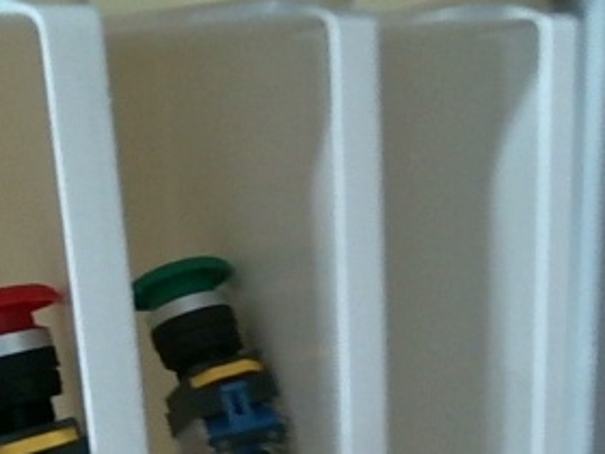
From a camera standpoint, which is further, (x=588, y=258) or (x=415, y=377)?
(x=415, y=377)

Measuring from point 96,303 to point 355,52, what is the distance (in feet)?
0.278

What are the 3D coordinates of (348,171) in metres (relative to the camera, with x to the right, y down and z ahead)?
(0.012, -0.013, 0.207)

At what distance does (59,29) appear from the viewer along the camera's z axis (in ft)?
0.550

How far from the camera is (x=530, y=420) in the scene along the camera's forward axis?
0.842 ft

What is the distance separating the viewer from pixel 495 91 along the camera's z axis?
0.251 meters

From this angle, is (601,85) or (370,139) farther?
(601,85)

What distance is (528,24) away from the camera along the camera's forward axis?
0.234 metres

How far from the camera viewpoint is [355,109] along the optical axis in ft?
0.677

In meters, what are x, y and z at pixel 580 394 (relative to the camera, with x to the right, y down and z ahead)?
(0.084, 0.051, 0.247)

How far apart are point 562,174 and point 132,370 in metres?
0.135

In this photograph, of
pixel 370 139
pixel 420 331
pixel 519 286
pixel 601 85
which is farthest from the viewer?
pixel 420 331

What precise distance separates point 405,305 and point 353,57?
0.119 meters

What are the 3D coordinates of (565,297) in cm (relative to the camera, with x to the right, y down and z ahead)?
(7.8, 2.1, 24.6)

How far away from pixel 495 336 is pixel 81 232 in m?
0.145

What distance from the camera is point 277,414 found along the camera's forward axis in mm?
264

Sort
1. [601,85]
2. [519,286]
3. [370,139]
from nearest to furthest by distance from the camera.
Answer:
1. [370,139]
2. [601,85]
3. [519,286]

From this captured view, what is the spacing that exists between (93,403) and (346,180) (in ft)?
0.262

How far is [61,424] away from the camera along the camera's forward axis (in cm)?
21.6

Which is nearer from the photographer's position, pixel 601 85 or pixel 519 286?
pixel 601 85

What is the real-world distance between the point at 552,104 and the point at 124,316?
0.437ft

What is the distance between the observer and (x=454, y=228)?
0.888 feet

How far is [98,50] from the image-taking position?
0.172m
